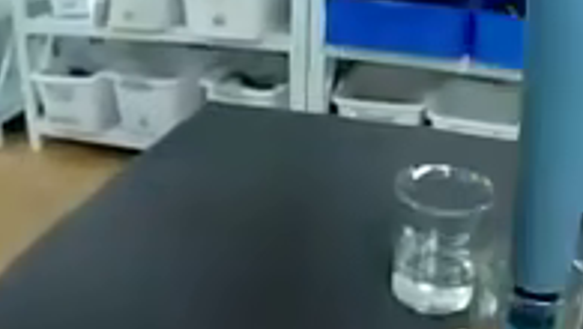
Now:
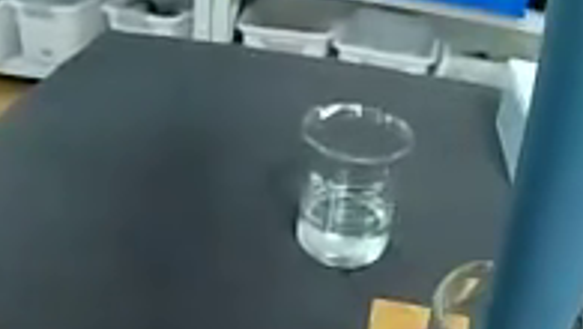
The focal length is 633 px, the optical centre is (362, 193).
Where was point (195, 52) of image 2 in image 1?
[291, 120]
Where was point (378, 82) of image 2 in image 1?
[468, 147]
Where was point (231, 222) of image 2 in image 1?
[330, 276]
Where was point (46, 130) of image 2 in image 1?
[144, 189]
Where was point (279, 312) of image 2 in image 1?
out of view
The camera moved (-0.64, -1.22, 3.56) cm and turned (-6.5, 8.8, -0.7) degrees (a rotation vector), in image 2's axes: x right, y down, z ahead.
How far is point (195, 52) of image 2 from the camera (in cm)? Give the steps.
Match in image 1: (291, 120)
Lens distortion: too large to triangulate
Depth by eye ≈ 63.4 cm
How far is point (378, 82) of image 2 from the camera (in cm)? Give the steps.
Match in image 1: (468, 147)
Lens distortion: small
Corrected for the turn = (468, 147) rotated by (6.5, -8.8, 0.7) degrees = (372, 76)
Parallax in x = 372 - 378 = -6 px, too small to triangulate
Depth by eye ≈ 62.6 cm
